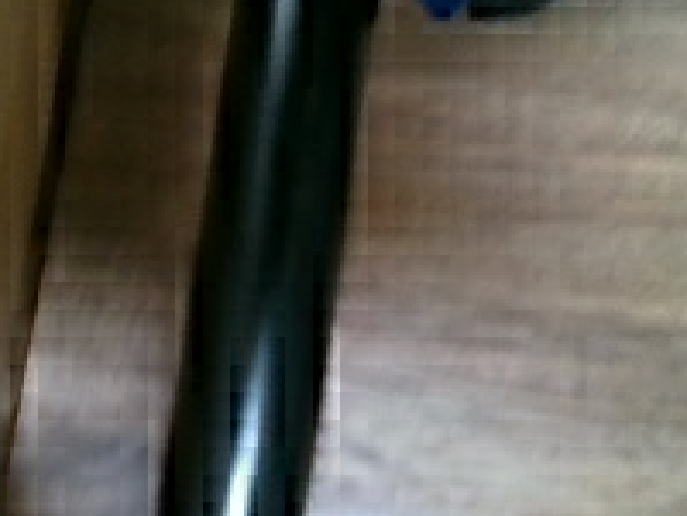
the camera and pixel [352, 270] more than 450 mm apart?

nope

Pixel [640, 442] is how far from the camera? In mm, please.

218

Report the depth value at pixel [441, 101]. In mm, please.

226

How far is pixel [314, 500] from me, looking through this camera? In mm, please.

212

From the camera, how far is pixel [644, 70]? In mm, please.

230

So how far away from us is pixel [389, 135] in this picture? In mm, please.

224

